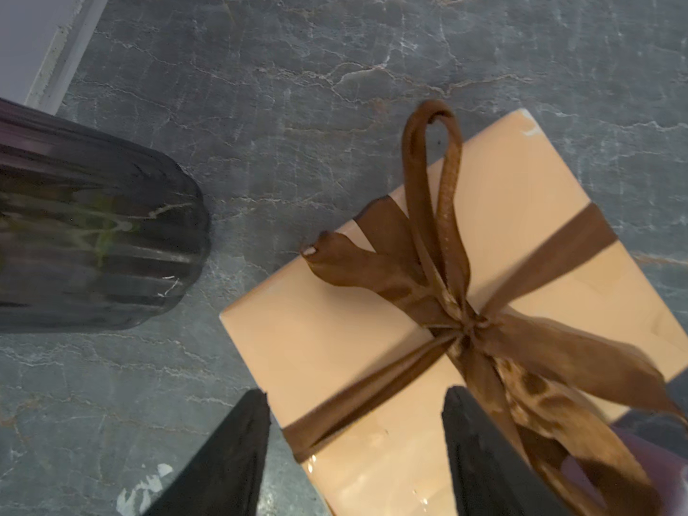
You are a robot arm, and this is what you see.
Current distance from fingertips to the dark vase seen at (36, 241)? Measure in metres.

Looks like 0.124 m.

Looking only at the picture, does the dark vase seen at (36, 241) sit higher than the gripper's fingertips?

Yes.

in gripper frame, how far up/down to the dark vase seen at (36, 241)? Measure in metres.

In the tool frame, the vertical correction needed to align with the dark vase seen at (36, 241) is 0.031 m up.

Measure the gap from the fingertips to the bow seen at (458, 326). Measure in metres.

Roughly 0.061 m.

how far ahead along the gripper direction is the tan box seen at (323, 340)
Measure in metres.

The tan box seen at (323, 340) is 0.043 m ahead.

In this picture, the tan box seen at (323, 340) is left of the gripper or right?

I'd say left.

